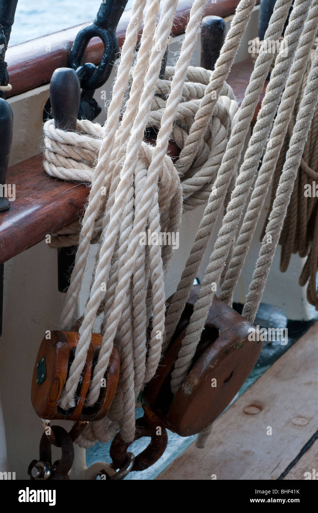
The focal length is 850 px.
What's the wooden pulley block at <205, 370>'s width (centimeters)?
14.4 centimeters

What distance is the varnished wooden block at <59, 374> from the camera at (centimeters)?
134.6 centimeters

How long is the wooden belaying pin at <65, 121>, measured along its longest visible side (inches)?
14.6 inches

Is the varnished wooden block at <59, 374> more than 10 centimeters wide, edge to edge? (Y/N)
Y

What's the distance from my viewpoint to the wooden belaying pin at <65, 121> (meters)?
1.435 meters

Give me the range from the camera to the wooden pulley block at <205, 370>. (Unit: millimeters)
1459 millimeters

